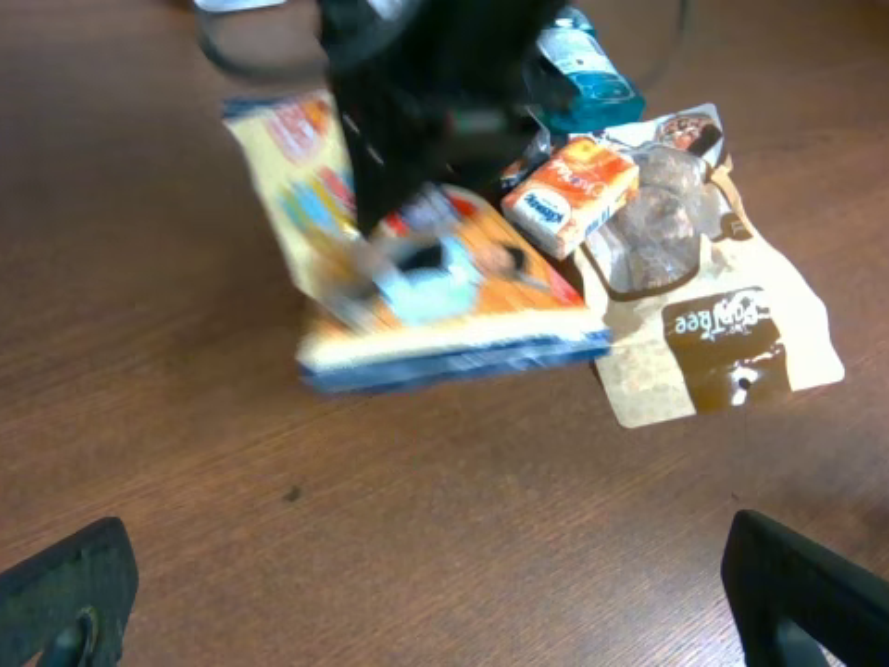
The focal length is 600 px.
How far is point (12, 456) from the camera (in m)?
0.263
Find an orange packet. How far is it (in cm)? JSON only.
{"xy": [582, 186], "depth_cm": 37.5}
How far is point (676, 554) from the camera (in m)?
0.302
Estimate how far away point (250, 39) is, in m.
0.461
